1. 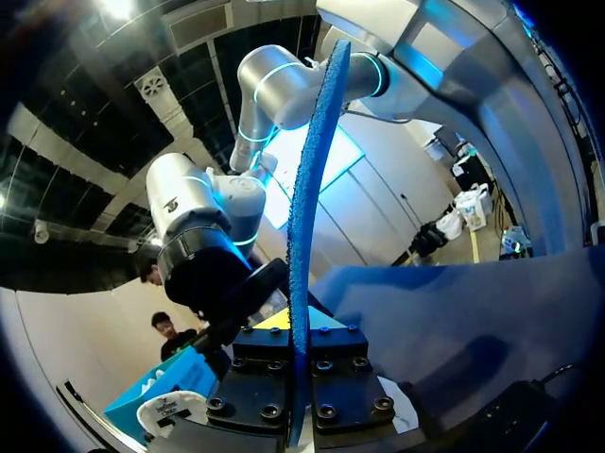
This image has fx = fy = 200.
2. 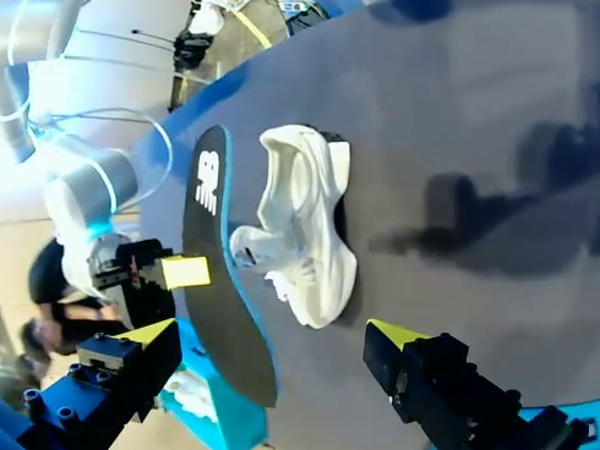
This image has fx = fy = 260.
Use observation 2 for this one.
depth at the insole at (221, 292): 0.6 feet
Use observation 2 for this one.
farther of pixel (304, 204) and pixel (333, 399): pixel (333, 399)
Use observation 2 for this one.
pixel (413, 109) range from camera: 1.0 feet
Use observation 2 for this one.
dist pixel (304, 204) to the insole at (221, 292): 0.5 feet
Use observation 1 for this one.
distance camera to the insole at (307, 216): 0.2 feet
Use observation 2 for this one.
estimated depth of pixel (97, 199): 1.0 feet
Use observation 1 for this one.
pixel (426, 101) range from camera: 1.0 feet
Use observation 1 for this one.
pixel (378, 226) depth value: 7.1 feet
